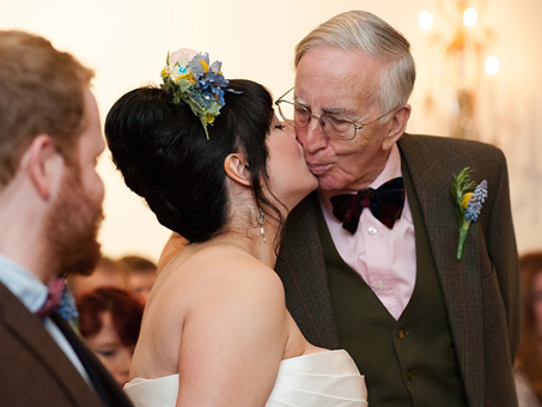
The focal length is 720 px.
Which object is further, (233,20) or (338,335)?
(233,20)

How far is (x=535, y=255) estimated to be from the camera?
15.1ft

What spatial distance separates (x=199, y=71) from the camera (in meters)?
1.94

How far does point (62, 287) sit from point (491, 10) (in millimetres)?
4873

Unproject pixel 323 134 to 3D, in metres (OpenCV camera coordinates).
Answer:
(0.17, -0.22, 2.30)

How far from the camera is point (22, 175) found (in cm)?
109

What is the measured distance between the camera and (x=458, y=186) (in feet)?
8.16

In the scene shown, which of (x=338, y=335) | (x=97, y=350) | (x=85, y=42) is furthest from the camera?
(x=85, y=42)

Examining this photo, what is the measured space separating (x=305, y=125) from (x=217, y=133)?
464mm

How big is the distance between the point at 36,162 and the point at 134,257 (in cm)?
338

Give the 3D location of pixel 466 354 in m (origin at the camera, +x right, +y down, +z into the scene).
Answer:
(0.64, 0.50, 2.38)

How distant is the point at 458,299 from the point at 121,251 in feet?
11.1

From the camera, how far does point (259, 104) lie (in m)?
2.01

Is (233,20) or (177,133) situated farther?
(233,20)

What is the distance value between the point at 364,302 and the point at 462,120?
3352 mm

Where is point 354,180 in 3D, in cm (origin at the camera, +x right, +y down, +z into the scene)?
(28, -8, 241)

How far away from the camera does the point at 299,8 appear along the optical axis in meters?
5.25

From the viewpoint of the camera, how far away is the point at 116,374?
12.2 feet

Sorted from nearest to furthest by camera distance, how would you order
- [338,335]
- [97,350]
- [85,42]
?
[338,335] < [97,350] < [85,42]

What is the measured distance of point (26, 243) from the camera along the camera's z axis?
111 centimetres

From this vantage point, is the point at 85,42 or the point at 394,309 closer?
the point at 394,309

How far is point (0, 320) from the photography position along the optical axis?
3.42 feet

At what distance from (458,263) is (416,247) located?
0.50ft
